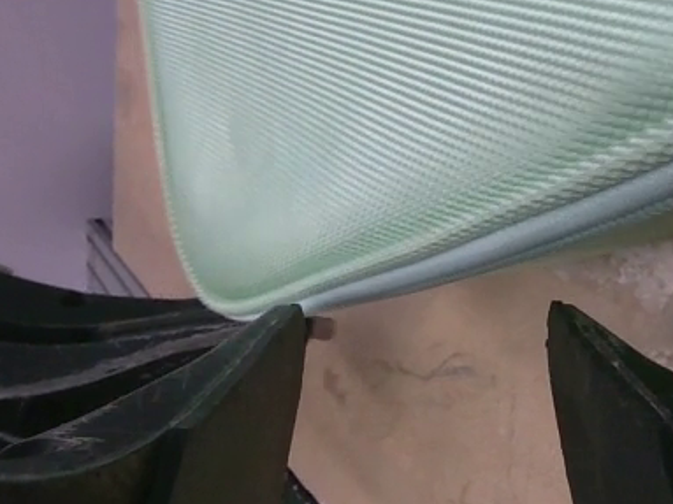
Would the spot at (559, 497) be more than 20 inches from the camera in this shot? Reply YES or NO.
NO

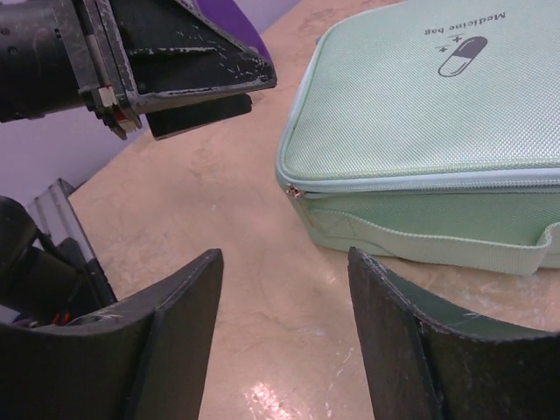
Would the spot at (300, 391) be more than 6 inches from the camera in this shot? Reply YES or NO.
YES

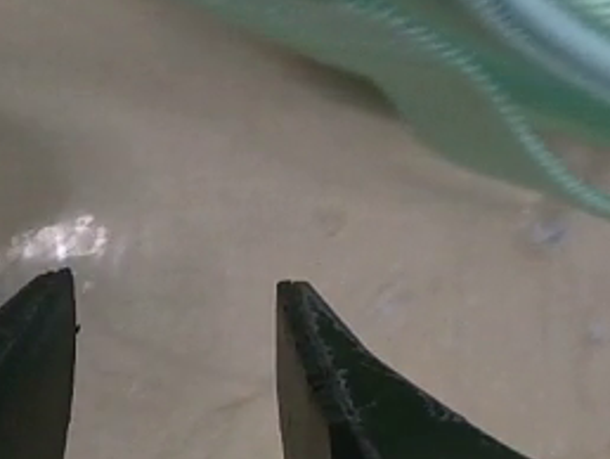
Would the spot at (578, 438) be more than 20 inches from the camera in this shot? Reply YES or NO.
NO

